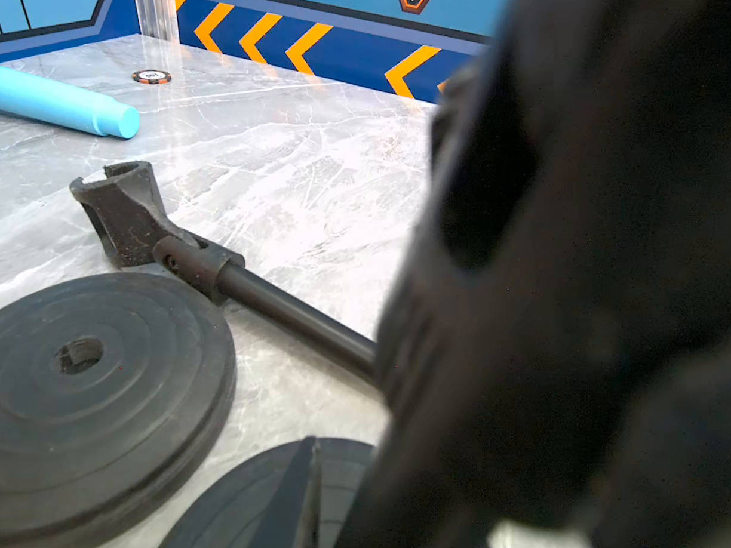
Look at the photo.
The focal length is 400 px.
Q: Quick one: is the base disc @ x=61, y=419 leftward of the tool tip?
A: Yes
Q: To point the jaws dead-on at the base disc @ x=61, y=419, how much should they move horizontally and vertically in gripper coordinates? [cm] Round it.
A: Left 11 cm, down 3 cm
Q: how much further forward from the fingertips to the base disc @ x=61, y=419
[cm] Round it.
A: 3 cm
